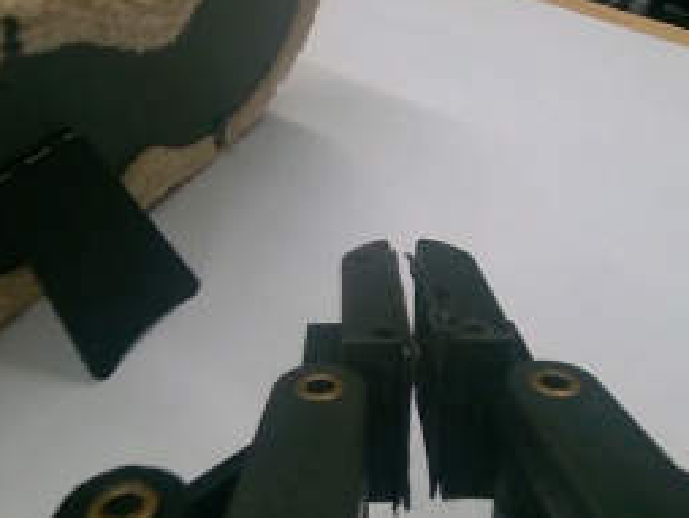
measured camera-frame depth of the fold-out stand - 20.8 cm
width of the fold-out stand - 4.3 cm
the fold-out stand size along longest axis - 7.1 cm
